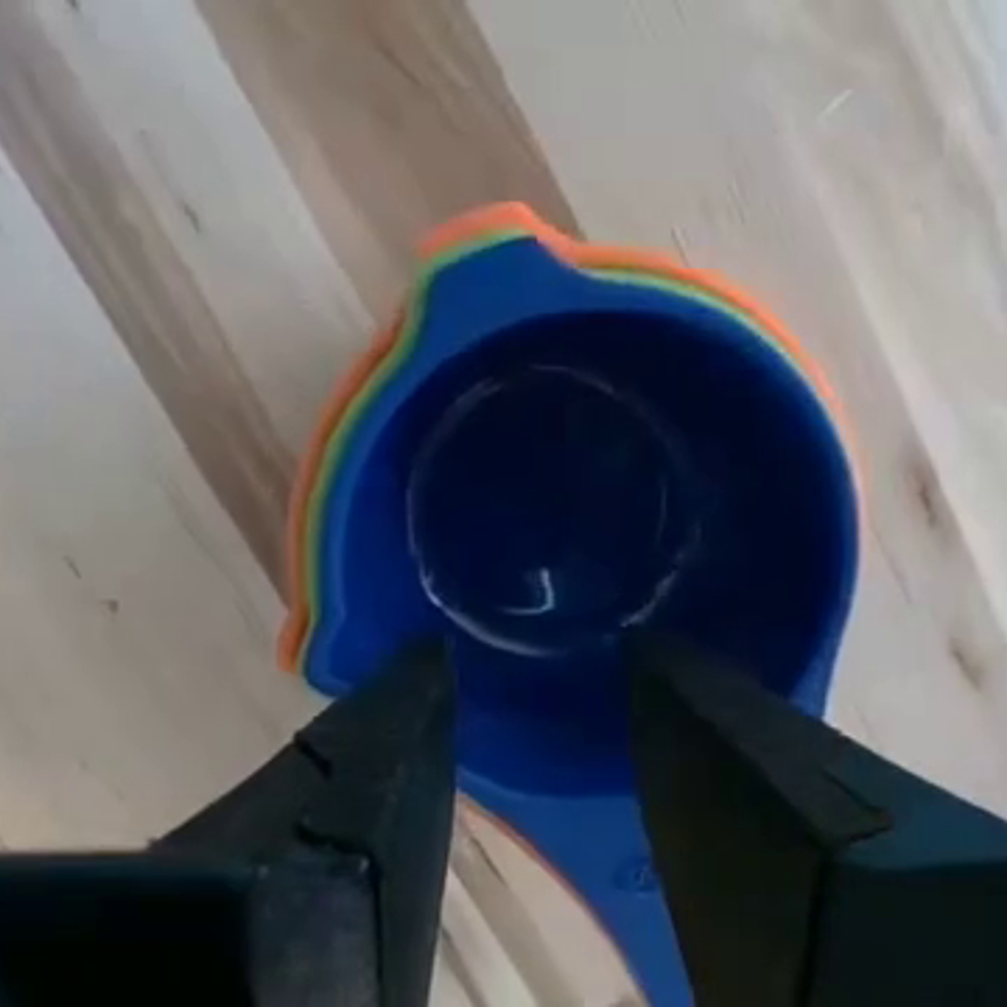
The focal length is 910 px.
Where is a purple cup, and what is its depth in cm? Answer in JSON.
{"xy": [574, 532], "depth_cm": 17.7}
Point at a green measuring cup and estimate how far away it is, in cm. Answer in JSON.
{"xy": [395, 348], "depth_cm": 12.5}
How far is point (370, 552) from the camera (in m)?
0.142
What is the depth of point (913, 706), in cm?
20.2
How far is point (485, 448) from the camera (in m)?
0.173
